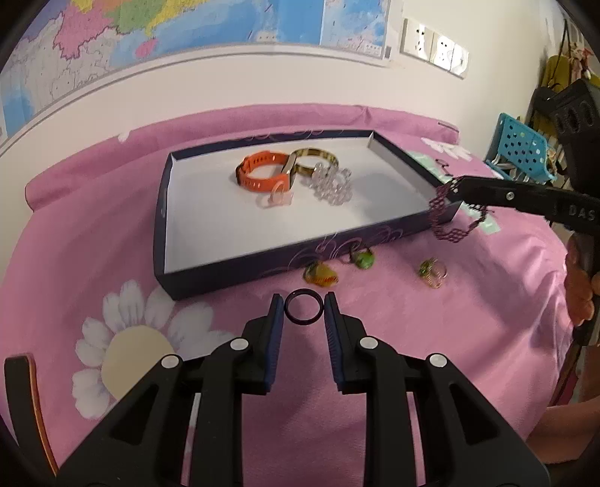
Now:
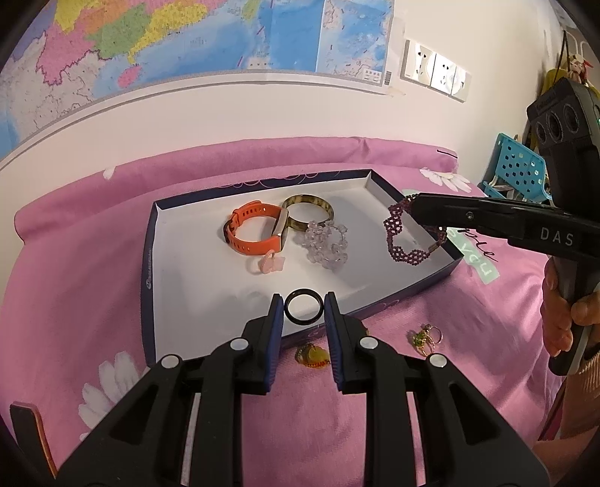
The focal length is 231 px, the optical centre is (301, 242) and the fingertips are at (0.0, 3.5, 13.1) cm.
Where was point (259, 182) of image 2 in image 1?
[269, 136]
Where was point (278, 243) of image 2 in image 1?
[287, 181]
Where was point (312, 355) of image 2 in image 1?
[319, 272]
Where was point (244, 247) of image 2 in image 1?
[254, 183]
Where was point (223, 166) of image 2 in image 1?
[234, 127]
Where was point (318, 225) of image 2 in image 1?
[324, 169]
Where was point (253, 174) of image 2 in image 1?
[262, 131]
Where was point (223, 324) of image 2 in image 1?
[234, 247]
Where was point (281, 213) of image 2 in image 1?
[289, 159]
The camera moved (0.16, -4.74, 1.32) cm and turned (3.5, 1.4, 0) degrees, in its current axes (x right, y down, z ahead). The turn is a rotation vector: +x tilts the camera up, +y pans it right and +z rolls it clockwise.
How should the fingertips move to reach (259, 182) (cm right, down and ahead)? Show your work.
Match in image 1: (269, 136)
Lens distortion: too large to triangulate
Estimated depth ≈ 26.2 cm
Right of the camera ≈ -5.0 cm
Down from the camera ≈ -7.0 cm
Offset = (right, down, depth) − fingertips = (-5.0, -7.0, 26.2) − (0.0, 3.5, 13.1) = (-5.0, -10.5, 13.1) cm
If I closed now, would that point be between the fingertips? no
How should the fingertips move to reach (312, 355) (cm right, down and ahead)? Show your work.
Match in image 1: (319, 272)
Lens distortion: too large to triangulate
Estimated depth ≈ 14.6 cm
Right of the camera ≈ 0.7 cm
Down from the camera ≈ 7.9 cm
Offset = (right, down, depth) − fingertips = (0.7, 7.9, 14.6) − (0.0, 3.5, 13.1) = (0.7, 4.4, 1.5) cm
If I closed now, would that point be between the fingertips? no
